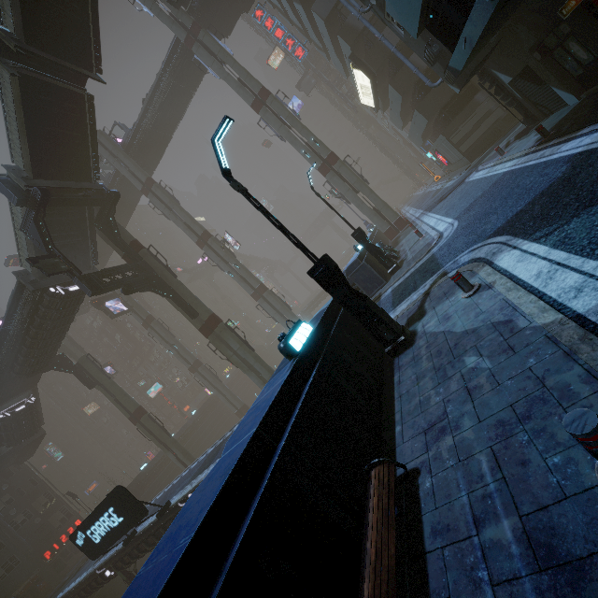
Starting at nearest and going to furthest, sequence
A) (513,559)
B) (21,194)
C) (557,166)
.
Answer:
(513,559)
(557,166)
(21,194)

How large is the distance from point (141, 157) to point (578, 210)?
43.5m

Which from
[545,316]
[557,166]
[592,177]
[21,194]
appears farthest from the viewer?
[21,194]

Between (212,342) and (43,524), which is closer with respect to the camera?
(212,342)

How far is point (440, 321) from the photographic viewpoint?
6.90 meters

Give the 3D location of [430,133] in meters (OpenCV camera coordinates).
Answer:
(13.76, -17.39, 31.34)

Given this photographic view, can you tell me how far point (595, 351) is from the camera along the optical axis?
10.6 feet

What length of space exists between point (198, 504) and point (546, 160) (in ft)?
42.9

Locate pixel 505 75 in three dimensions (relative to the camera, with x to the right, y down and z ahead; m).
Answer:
(9.79, -10.63, 14.20)

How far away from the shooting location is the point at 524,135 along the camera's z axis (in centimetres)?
1563

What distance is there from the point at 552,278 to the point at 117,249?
94.6ft

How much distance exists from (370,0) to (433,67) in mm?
4367

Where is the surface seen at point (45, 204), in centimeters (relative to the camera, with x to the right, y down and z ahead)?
(-1607, -601, 1894)

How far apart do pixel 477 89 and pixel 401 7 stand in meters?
19.2

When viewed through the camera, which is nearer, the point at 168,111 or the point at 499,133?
the point at 499,133

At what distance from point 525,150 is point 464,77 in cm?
440

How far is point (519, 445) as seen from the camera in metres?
3.15

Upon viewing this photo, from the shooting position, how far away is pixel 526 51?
12.0 meters

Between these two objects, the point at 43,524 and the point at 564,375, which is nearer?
the point at 564,375

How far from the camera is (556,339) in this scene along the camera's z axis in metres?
3.82

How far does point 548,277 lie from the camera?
16.2 ft

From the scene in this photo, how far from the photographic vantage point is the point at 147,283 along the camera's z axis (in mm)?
23625

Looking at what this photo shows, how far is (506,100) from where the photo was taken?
15.7 meters
